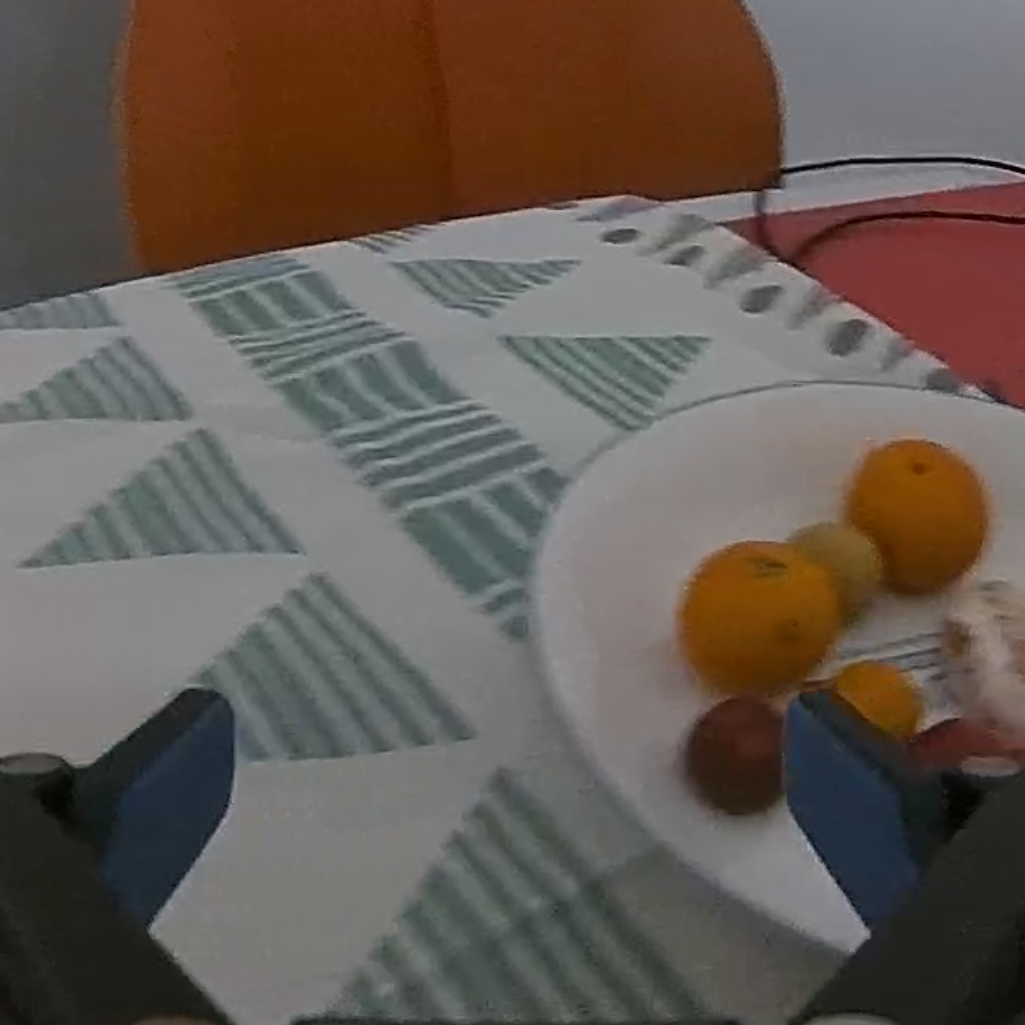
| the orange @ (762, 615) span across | 3.6 cm |
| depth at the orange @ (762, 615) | 25.8 cm |
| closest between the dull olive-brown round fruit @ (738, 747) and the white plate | the dull olive-brown round fruit |
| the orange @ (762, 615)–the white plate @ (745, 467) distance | 6.9 cm |
